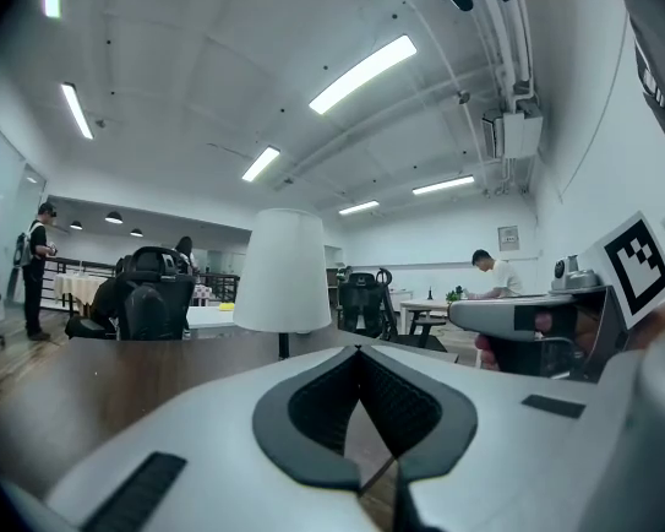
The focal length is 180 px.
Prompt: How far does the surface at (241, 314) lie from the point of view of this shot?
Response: Around 10.1 inches.

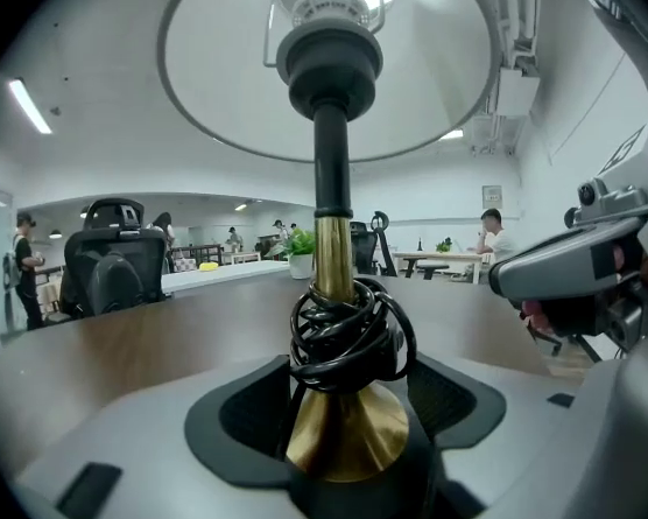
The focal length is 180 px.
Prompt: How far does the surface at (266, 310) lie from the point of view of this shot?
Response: Around 15.3 inches.

